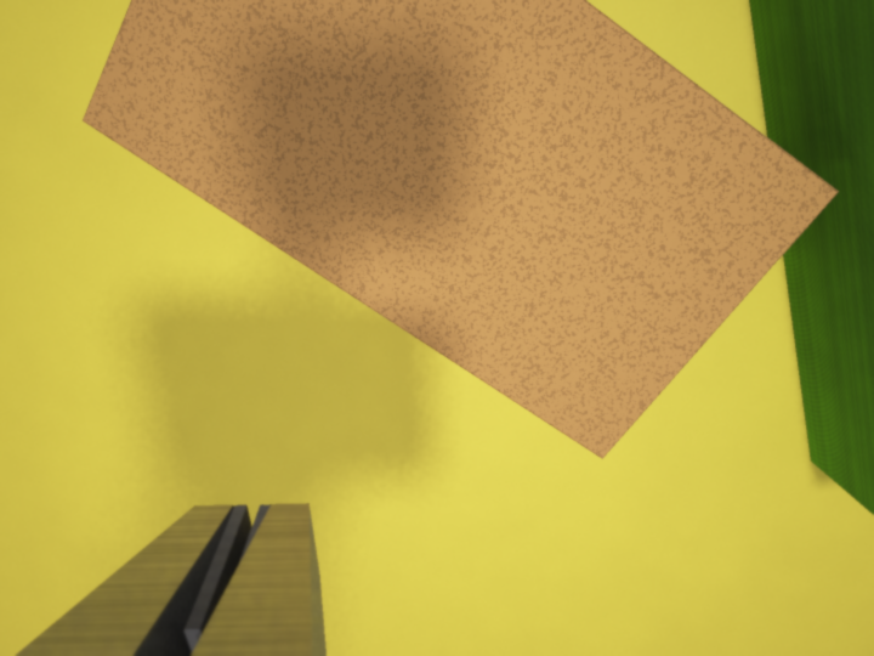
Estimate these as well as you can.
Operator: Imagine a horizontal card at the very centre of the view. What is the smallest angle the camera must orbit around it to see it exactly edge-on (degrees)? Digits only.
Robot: 73
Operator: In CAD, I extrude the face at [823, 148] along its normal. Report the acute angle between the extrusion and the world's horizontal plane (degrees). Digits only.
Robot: 0
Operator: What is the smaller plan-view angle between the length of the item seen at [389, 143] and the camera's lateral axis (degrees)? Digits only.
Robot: 33
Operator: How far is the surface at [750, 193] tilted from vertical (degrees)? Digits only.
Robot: 90
